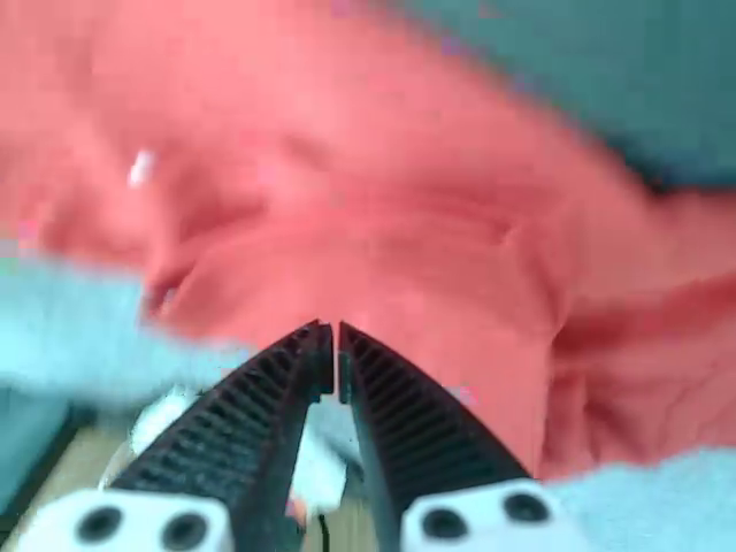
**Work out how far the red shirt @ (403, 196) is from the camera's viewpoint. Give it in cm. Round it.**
Maybe 13 centimetres.

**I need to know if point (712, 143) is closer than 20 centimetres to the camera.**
yes

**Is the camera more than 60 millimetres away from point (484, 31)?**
yes

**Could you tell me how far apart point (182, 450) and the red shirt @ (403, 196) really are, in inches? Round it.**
Roughly 3 inches in a straight line.

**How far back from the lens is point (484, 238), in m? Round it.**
I'd estimate 0.14 metres.

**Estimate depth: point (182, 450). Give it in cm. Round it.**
Approximately 9 centimetres.

